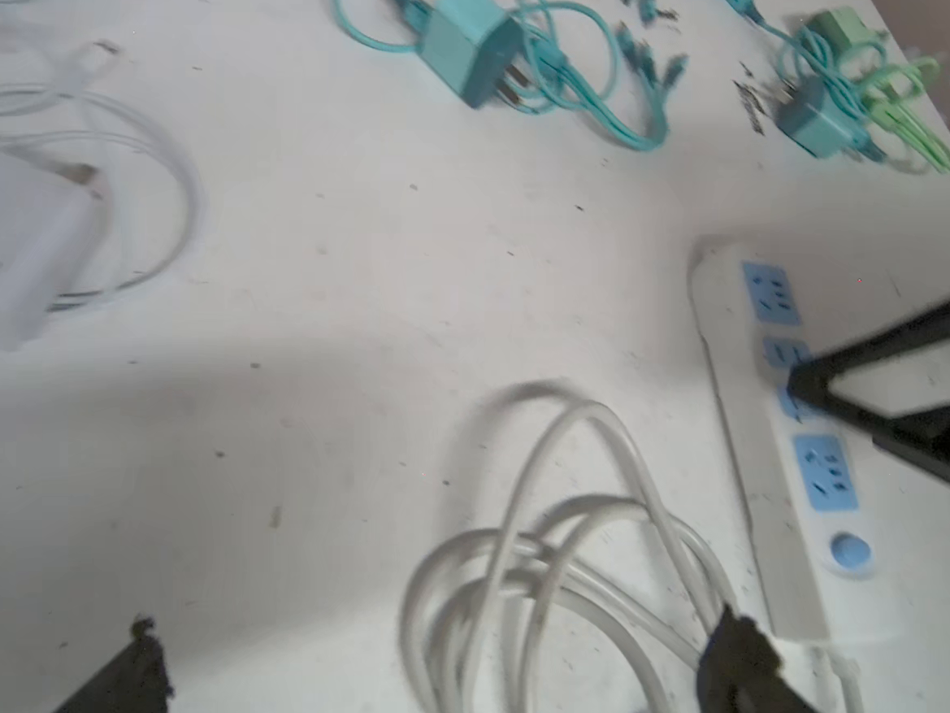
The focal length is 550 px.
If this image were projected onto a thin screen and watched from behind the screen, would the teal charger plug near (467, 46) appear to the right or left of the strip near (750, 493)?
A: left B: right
B
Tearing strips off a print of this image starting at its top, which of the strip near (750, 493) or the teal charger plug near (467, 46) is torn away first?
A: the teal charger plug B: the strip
A
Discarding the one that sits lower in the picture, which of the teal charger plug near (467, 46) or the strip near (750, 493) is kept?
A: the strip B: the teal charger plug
B
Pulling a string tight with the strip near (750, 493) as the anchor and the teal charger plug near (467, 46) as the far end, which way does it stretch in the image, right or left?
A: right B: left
B
